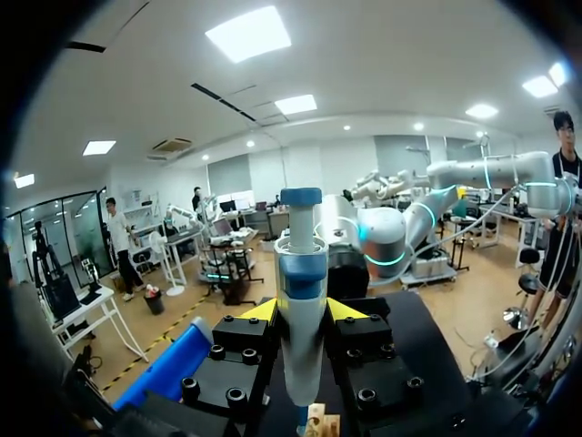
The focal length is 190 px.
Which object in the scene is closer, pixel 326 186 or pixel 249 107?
pixel 249 107

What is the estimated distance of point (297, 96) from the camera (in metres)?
2.350

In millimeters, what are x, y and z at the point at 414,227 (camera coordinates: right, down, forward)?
(300, -2, 447)

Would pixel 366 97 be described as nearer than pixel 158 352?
No

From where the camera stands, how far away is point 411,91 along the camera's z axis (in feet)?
6.745

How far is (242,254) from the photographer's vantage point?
282.5cm

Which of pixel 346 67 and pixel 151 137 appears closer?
pixel 346 67

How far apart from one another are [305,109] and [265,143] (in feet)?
6.492

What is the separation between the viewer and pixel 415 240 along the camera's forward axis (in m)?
0.439

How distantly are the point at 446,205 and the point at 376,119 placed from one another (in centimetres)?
375.1

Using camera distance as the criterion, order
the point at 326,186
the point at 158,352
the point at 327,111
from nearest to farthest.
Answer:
the point at 158,352 → the point at 327,111 → the point at 326,186

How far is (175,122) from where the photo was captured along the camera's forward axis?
2.201 meters

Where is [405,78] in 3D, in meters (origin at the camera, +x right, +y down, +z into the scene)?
(1.405, -2.001, 1.721)

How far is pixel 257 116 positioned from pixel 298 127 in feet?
3.503

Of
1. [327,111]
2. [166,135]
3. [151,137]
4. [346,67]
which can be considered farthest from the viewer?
[327,111]

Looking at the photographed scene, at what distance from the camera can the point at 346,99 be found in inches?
102.40

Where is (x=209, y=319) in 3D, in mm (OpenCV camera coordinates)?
(-1002, 1008, 1793)

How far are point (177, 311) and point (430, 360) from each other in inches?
100.31

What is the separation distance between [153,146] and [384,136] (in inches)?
221.86

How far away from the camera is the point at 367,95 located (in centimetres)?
239.4

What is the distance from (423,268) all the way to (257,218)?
15.133 ft

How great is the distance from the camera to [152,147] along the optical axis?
2.766 meters

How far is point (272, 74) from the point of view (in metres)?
1.690
